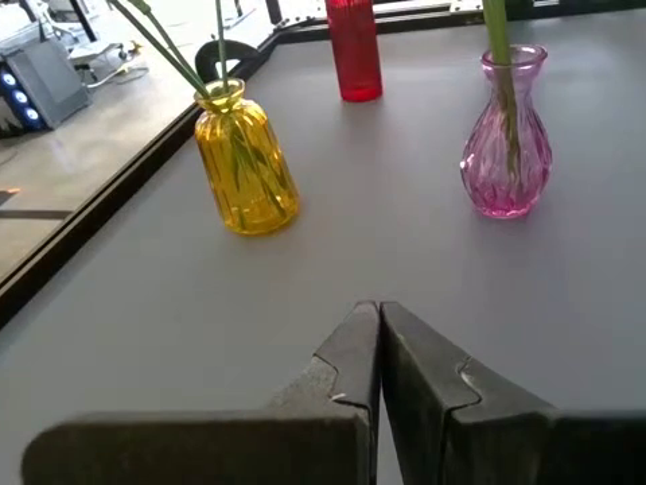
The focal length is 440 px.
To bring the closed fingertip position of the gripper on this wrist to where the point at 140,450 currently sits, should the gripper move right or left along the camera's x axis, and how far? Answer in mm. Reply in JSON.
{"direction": "left", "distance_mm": 28}

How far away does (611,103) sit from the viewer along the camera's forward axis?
0.40 m

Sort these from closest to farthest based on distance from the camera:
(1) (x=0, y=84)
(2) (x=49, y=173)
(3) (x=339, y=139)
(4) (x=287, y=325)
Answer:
(4) (x=287, y=325)
(3) (x=339, y=139)
(2) (x=49, y=173)
(1) (x=0, y=84)

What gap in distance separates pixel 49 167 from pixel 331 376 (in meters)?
3.01

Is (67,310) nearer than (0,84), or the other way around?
(67,310)

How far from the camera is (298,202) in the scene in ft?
1.20

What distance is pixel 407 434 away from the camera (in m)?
0.08

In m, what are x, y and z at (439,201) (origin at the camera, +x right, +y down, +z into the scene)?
(0.091, -0.032, 0.339)

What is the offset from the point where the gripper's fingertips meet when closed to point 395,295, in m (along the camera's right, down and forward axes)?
(0.032, 0.014, 0.167)

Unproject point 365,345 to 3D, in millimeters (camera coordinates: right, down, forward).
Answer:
(8, 18, 78)

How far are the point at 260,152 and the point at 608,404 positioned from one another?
0.26 metres

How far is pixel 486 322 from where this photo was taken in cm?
24.7

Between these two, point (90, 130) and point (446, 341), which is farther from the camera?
point (90, 130)

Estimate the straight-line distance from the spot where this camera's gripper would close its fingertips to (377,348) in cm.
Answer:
3.1

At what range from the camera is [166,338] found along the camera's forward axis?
286 mm

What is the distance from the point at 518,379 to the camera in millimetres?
218

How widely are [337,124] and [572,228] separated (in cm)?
26.6

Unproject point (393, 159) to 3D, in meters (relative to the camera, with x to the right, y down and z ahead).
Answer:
(0.065, -0.076, 0.398)

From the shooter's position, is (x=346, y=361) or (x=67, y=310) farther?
(x=67, y=310)

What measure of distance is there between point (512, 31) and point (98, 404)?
0.64 meters

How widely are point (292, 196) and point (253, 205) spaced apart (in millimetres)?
35

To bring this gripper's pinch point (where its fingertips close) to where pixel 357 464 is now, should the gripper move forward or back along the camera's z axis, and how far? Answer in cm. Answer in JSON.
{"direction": "back", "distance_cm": 7.3}

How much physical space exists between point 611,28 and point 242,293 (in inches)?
22.02

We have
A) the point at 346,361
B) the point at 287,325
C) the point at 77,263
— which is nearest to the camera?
the point at 346,361

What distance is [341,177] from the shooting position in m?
0.39

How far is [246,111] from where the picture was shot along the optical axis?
1.017ft

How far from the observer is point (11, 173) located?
2623mm
